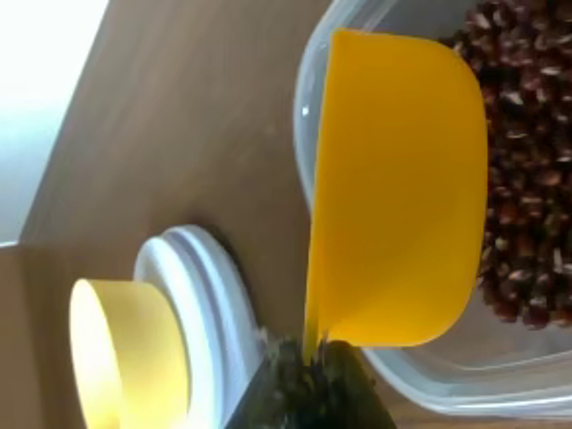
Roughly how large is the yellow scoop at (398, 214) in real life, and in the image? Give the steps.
Actual size ≈ 5.5 cm
Endpoints: (388, 345), (412, 37)
Apparent size = sqrt((412 - 388)^2 + (345 - 37)^2) = 309 px
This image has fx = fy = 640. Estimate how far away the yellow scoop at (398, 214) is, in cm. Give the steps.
Distance = focal length * actual size / apparent size = 640 * 5.5 / 309 = 11.4 cm
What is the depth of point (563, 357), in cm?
13.6
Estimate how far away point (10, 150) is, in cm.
84.7
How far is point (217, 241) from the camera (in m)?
0.443
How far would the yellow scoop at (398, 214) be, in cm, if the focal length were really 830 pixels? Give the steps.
Distance = focal length * actual size / apparent size = 830 * 5.5 / 309 = 14.8 cm
